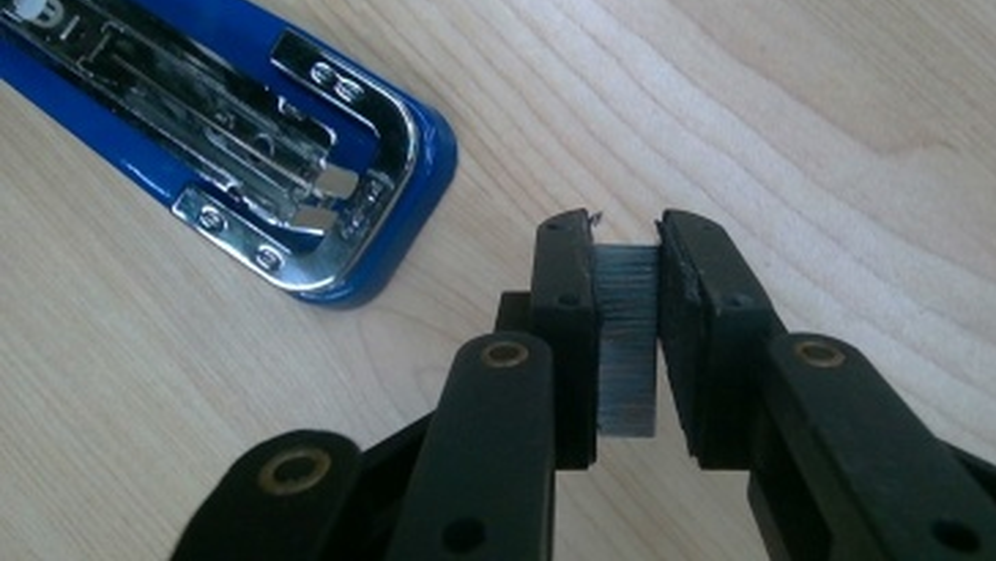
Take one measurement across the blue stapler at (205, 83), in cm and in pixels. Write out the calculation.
Actual span ≈ 5.2 cm
Endpoints: (144, 187), (252, 6)
Span in pixels = √((252 - 144)² + (187 - 6)²) = 211 px
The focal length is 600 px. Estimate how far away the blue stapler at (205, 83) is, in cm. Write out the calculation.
Distance from the camera = focal length × actual span / span in pixels = 600 × 5.2 / 211 = 14.8 cm
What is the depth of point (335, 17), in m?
0.16
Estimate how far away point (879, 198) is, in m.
0.14
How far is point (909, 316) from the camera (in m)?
0.14
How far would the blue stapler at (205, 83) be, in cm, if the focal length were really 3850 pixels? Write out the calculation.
Distance from the camera = focal length × actual span / span in pixels = 3850 × 5.2 / 211 = 94.9 cm
